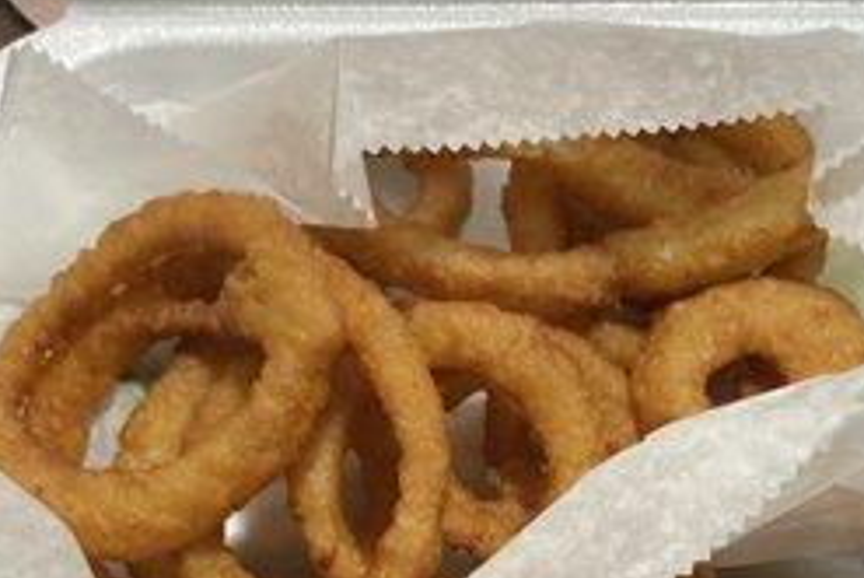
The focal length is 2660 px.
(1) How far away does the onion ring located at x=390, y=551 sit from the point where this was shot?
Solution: ~40.7 centimetres
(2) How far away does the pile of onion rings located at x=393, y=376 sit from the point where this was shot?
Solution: ~41.6 centimetres
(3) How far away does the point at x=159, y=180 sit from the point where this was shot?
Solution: ~43.8 centimetres
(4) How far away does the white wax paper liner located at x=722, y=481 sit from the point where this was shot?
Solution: ~38.8 centimetres
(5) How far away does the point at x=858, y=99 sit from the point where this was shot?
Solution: ~43.7 centimetres
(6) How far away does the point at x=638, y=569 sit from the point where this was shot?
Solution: ~38.3 centimetres
